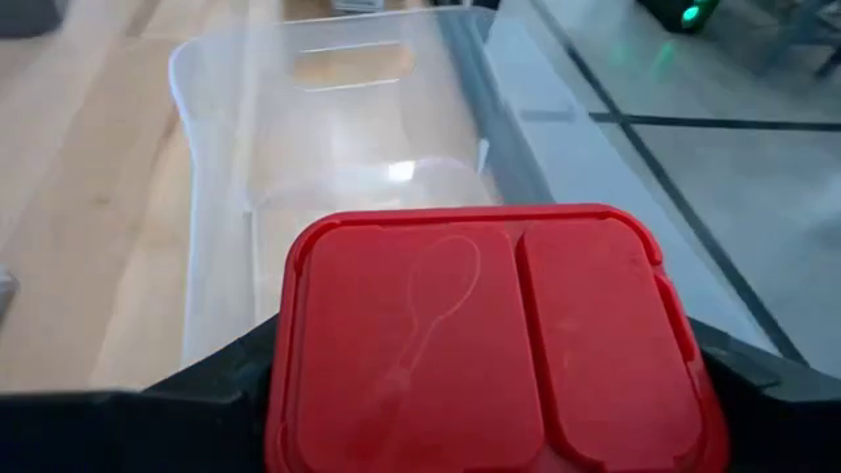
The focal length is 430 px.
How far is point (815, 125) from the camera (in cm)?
220.8
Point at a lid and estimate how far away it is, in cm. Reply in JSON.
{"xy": [480, 344], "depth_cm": 6.6}
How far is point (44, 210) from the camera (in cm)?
19.7
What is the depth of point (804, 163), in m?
1.96
